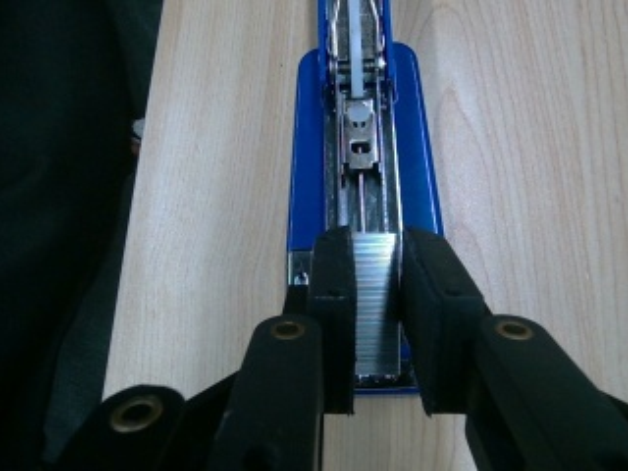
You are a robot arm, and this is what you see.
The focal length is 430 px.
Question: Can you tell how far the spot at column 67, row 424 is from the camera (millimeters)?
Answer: 228 millimeters

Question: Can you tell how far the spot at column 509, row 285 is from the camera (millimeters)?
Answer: 150 millimeters

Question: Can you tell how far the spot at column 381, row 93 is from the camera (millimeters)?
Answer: 146 millimeters

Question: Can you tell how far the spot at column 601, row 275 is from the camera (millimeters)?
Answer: 147 millimeters

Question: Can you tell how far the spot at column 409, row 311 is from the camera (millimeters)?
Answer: 92 millimeters

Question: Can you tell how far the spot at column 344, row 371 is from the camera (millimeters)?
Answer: 78 millimeters

